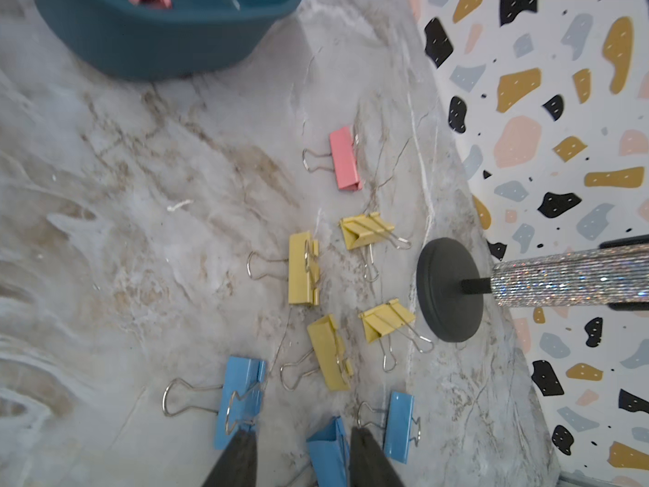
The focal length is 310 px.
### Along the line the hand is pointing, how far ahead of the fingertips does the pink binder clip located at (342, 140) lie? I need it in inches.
9.4 in

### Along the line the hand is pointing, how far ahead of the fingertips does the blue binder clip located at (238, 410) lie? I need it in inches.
2.9 in

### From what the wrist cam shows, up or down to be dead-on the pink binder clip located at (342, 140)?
Up

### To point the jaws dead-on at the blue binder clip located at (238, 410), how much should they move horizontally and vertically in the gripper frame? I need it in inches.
Left: 1.7 in, down: 2.9 in

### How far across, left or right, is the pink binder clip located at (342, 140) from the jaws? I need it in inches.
Right: 1.3 in

